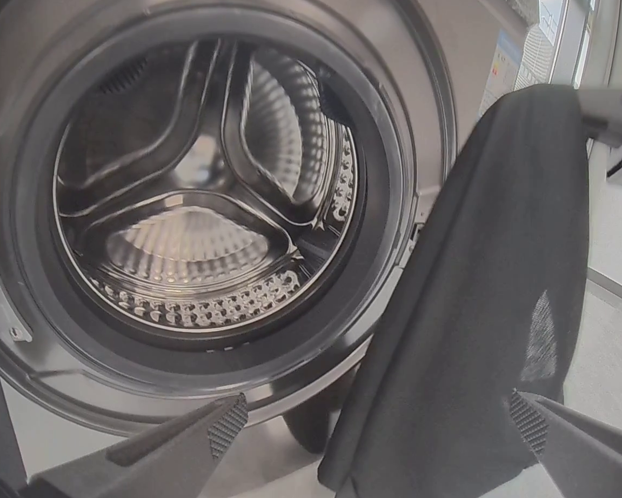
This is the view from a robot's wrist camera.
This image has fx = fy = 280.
Estimate the distance from the camera to the spot at pixel [156, 279].
Answer: ~46.9cm
Estimate the distance from the camera to the spot at pixel [197, 74].
Answer: ~40.4cm
Estimate the distance from the camera to the spot at pixel [276, 354].
Answer: ~30.1cm
Estimate the distance from the camera to the spot at pixel [412, 103].
Answer: ~22.6cm
Estimate the distance from the camera to the spot at pixel [239, 466].
Answer: ~36.9cm
Estimate the distance from the camera to the spot at pixel [347, 256].
Answer: ~34.1cm
